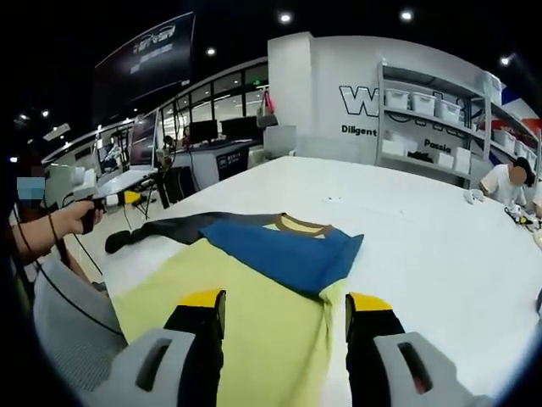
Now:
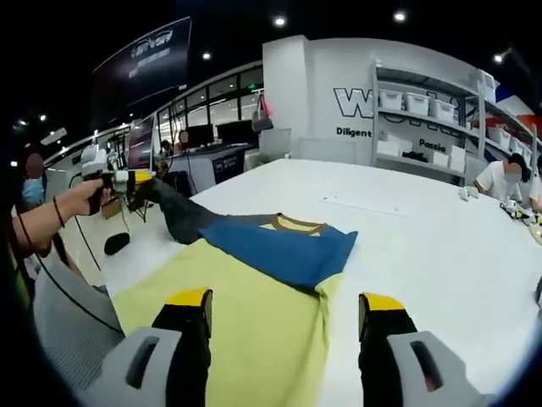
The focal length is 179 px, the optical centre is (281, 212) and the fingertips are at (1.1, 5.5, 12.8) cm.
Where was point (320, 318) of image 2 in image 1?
[324, 324]
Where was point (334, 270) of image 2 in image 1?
[338, 276]
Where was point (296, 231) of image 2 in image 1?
[301, 233]
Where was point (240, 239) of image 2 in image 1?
[243, 240]
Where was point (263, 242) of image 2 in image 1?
[267, 244]
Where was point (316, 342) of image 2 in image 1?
[319, 347]
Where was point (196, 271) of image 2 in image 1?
[197, 273]
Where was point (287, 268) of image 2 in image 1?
[291, 272]
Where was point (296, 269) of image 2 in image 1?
[300, 273]
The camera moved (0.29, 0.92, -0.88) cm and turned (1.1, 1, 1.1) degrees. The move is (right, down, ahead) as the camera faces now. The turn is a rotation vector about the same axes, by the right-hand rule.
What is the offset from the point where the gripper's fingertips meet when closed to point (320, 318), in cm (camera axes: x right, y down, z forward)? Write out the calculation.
In image 1: (324, 324)
Lens distortion: too large to triangulate
Estimated depth ≈ 19.9 cm
Right of the camera ≈ 5.0 cm
Down from the camera ≈ 13.7 cm
Offset = (right, down, depth) - fingertips = (5.0, 13.7, 19.9) - (1.1, 5.5, 12.8) = (3.9, 8.2, 7.1) cm
Would the fingertips close on that exact spot? no
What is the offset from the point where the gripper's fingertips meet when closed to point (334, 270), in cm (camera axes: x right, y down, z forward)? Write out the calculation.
In image 1: (338, 276)
Lens distortion: small
With the camera's turn undone = (338, 276) rotated by (-1.1, -1, -1.1) degrees = (336, 278)
Disparity in y = 278 - 270 = 8 px, too small to triangulate
Estimated depth ≈ 26.3 cm
Right of the camera ≈ 8.3 cm
Down from the camera ≈ 9.2 cm
Offset = (right, down, depth) - fingertips = (8.3, 9.2, 26.3) - (1.1, 5.5, 12.8) = (7.2, 3.7, 13.5) cm
Would the fingertips close on that exact spot? no
